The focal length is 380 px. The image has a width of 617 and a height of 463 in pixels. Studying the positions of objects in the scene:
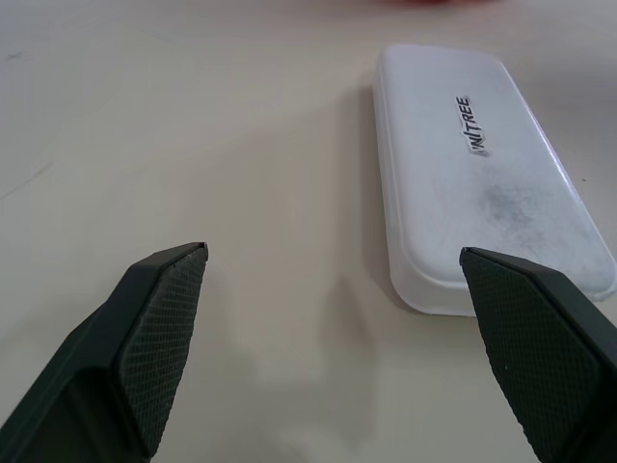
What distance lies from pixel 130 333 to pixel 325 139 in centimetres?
17.0

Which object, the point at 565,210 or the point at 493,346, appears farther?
the point at 565,210

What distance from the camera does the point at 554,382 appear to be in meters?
0.065

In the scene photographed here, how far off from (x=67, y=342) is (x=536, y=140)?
196 millimetres

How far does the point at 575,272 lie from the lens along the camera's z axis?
131 mm

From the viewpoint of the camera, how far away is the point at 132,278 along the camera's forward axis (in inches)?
2.86

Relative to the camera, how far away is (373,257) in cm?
16.6

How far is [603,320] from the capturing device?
63 millimetres

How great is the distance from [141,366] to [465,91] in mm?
199

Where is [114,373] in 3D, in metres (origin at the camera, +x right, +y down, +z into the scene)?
(-0.029, 0.021, 0.056)

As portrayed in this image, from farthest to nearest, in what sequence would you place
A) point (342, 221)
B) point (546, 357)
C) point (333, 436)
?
point (342, 221), point (333, 436), point (546, 357)

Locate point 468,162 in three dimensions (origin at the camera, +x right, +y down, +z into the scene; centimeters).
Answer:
(6.8, -3.0, 16.1)

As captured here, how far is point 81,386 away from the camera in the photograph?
0.182 feet

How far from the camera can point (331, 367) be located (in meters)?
0.137

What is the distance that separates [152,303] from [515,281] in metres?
0.072

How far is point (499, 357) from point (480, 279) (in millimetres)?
19

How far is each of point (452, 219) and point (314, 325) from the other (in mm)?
66

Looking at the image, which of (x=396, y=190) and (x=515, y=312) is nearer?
(x=515, y=312)

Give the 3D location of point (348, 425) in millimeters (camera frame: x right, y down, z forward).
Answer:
(13, 64, 126)

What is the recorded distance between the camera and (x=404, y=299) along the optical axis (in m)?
0.146

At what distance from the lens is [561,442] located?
0.208 ft

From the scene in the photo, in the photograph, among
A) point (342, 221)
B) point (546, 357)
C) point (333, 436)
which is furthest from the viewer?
point (342, 221)

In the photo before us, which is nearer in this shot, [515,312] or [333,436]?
[515,312]
